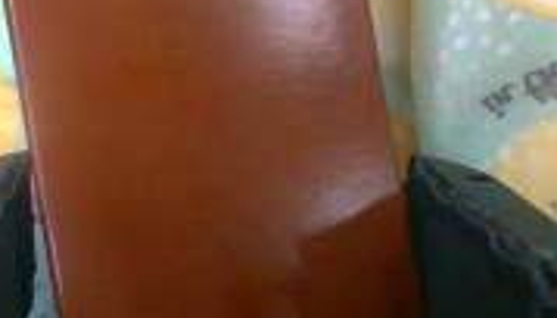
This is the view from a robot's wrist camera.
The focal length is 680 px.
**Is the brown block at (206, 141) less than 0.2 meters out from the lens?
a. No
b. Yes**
b. Yes

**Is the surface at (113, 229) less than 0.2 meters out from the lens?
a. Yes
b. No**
a. Yes

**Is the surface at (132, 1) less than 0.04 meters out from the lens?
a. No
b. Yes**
a. No

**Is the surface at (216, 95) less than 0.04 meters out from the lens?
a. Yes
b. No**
b. No

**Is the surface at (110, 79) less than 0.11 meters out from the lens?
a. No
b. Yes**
b. Yes

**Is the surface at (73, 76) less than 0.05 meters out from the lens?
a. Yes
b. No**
b. No

